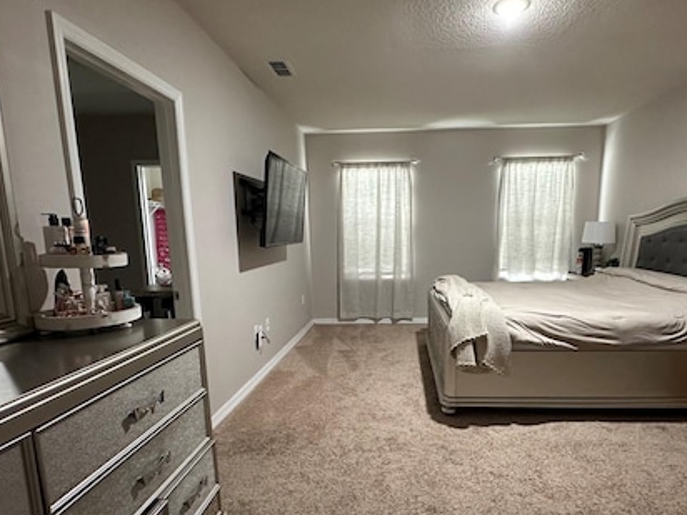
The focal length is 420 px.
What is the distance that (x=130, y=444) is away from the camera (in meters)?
1.10

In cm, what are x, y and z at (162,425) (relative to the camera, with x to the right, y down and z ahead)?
(-52, 50, 124)

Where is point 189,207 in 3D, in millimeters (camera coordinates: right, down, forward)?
(-827, -250, 2475)

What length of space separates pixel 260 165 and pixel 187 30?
4.08ft

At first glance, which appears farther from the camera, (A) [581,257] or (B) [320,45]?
(A) [581,257]

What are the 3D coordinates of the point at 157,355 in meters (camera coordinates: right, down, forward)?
(-0.52, 0.29, 1.24)

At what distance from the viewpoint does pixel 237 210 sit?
3.19 meters

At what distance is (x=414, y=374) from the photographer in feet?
11.0

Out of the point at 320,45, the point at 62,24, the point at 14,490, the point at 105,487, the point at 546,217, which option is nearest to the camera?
the point at 14,490

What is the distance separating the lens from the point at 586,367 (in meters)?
2.38

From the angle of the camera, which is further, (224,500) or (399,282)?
(399,282)

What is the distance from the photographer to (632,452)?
197 cm

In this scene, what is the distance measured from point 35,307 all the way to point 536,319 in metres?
2.35

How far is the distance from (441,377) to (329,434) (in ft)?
2.74

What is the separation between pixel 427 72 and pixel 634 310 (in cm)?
226

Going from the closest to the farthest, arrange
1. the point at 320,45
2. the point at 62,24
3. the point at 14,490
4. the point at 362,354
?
1. the point at 14,490
2. the point at 62,24
3. the point at 320,45
4. the point at 362,354

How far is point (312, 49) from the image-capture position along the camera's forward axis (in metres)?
3.03

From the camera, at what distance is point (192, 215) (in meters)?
2.52

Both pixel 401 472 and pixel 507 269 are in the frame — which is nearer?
pixel 401 472

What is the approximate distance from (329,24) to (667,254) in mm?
3133

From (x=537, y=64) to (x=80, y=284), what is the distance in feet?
10.5

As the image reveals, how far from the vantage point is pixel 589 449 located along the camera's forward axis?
2.03 meters

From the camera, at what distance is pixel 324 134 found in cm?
535
